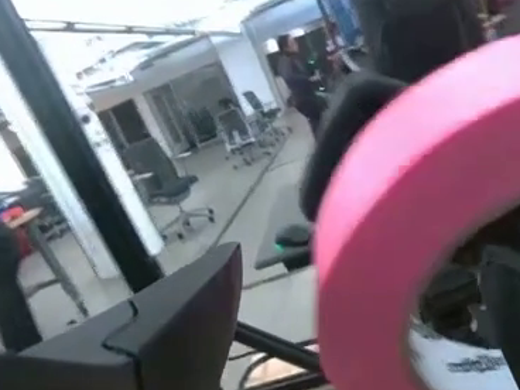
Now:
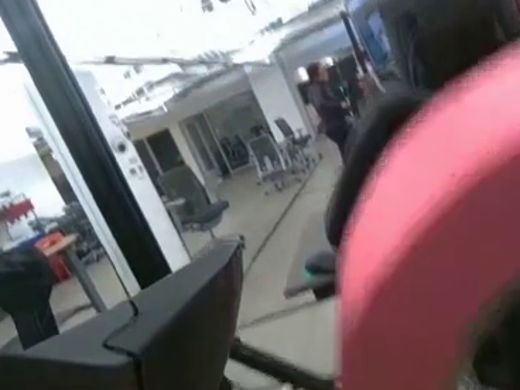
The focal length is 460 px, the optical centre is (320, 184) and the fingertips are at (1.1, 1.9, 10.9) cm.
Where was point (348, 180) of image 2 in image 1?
[320, 158]
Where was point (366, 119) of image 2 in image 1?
[336, 95]
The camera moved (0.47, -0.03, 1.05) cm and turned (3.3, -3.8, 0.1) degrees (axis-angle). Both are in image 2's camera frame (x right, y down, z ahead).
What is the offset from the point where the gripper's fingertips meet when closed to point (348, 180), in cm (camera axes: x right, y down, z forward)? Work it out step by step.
In image 1: (320, 158)
Lens distortion: small
Corrected for the turn = (320, 158) rotated by (-3.3, 3.8, -0.1) degrees = (351, 184)
Shift in y = 184 - 180 = 4 px, too small to triangulate
Depth ≈ 15.3 cm
Right of the camera = (x - centre x) × depth / focal length = (348 - 320) × 15.3 / 460 = 0.9 cm
Down from the camera = (y - centre y) × depth / focal length = (180 - 184) × 15.3 / 460 = -0.1 cm
From the fingertips = (right, down, depth) - fingertips = (0.9, -0.1, 15.3) - (1.1, 1.9, 10.9) = (-0.2, -2.0, 4.4) cm
Is that point where the fingertips would close? no
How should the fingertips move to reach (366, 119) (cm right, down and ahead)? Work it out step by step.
In image 1: (336, 95)
Lens distortion: small
Corrected for the turn = (336, 95) rotated by (-3.3, 3.8, -0.1) degrees = (366, 122)
Shift in y = 122 - 119 = 3 px, too small to triangulate
Depth ≈ 14.7 cm
Right of the camera = (x - centre x) × depth / focal length = (366 - 320) × 14.7 / 460 = 1.5 cm
Down from the camera = (y - centre y) × depth / focal length = (119 - 184) × 14.7 / 460 = -2.1 cm
From the fingertips = (right, down, depth) - fingertips = (1.5, -2.1, 14.7) - (1.1, 1.9, 10.9) = (0.4, -4.0, 3.8) cm
Is that point where the fingertips would close? no
